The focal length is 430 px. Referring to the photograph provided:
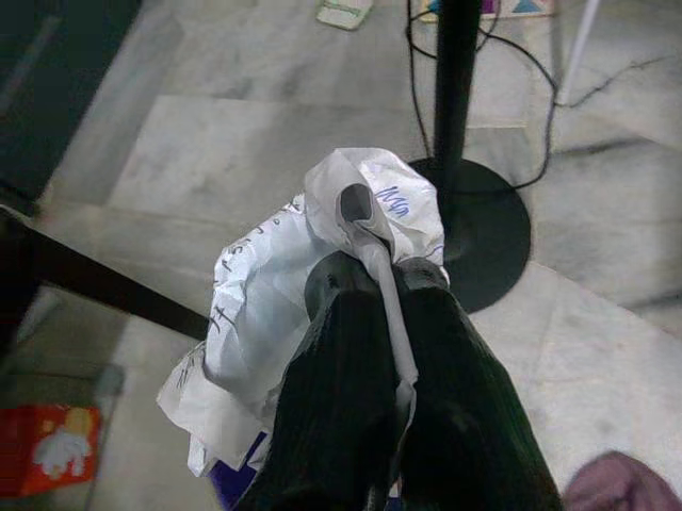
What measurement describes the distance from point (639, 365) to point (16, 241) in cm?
76.1

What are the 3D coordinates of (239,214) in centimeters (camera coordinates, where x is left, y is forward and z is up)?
(18.8, 81.2, 7.2)

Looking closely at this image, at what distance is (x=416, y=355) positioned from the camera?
2.50 inches

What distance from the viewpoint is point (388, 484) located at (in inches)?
2.47

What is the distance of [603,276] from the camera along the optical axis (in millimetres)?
666

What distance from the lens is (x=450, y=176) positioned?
1.784 feet

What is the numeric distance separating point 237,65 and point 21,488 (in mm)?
810

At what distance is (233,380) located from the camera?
103 mm

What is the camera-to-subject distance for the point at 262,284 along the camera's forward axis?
109 mm

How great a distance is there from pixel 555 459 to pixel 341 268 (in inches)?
25.62

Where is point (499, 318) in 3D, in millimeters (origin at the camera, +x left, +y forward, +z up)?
(-244, 668, -101)

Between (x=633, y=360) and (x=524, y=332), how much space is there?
0.486 ft

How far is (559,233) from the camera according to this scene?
2.291 feet

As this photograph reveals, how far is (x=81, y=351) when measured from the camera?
2.560 feet

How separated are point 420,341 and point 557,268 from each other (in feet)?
2.290

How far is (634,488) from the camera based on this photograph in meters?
0.546

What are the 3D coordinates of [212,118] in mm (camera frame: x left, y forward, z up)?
(262, 892, 276)

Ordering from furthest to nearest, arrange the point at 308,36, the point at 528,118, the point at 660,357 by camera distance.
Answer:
the point at 308,36
the point at 528,118
the point at 660,357

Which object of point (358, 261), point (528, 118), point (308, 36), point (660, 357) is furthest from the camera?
point (308, 36)

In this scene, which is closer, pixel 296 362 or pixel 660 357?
pixel 296 362

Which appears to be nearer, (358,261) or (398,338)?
(398,338)

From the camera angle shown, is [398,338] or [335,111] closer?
[398,338]

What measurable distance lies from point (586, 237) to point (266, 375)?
71.7 centimetres
